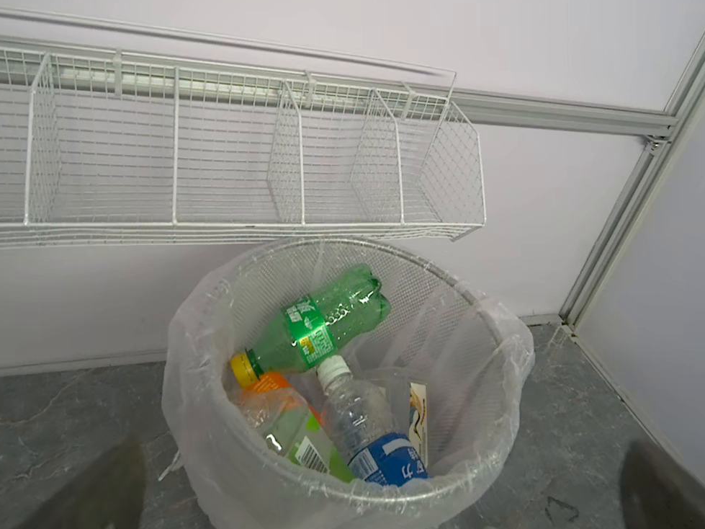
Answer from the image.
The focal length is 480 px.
Looking at this photo, is the point at (526,25) or the point at (678,162) farther from where the picture was taken?
point at (678,162)

Where along the depth axis is the point at (21,367), counting from the camera? In cm, please. Number only.
65.8

Of the point at (402,380) and the point at (127,364), which has the smaller depth?
point at (402,380)

If you measured from the camera, how much farther would the point at (576,483) be than the point at (372,32)? In cm, please. Number only.
15.9

What's the spatial distance between the point at (372,32) and the point at (678,162)? In cm, please. Number only.
58.6

